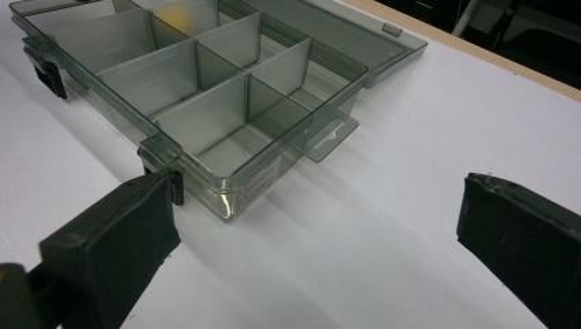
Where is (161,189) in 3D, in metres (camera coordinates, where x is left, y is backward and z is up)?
(0.033, -0.077, -0.007)

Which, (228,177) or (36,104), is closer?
(228,177)

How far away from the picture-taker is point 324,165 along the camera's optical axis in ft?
0.62

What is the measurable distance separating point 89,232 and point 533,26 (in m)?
1.67

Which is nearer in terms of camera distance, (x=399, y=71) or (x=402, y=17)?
(x=399, y=71)

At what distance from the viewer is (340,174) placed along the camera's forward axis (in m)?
0.19

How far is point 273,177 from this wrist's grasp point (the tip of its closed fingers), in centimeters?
5.9

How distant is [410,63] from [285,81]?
144 mm

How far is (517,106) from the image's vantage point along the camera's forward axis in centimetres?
26.0

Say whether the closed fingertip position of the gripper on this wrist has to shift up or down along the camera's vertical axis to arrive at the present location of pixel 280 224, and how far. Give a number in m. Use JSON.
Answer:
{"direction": "down", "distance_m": 0.026}

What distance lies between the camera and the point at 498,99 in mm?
264

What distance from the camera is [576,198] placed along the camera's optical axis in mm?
201

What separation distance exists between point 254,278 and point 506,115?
0.810 ft

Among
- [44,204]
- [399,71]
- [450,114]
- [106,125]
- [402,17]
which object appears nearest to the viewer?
[44,204]

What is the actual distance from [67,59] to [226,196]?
12.2cm

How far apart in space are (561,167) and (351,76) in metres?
0.17

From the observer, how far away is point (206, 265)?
5.55 inches

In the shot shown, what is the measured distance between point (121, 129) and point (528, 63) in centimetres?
102.4

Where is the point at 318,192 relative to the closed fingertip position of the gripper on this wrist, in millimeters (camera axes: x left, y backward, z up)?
(-8, -64, -10)

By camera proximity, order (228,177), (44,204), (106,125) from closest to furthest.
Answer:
(228,177)
(44,204)
(106,125)

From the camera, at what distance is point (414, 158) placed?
205mm

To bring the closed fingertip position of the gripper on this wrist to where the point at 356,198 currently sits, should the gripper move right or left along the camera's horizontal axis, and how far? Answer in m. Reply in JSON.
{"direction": "right", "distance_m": 0.031}

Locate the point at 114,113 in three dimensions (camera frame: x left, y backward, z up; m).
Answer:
(0.100, -0.168, 0.029)

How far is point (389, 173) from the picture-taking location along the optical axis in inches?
7.62

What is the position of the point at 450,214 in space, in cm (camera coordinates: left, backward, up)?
(-9.6, -17.9, -3.0)

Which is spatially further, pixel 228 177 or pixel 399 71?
pixel 399 71

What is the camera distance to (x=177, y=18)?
226 mm
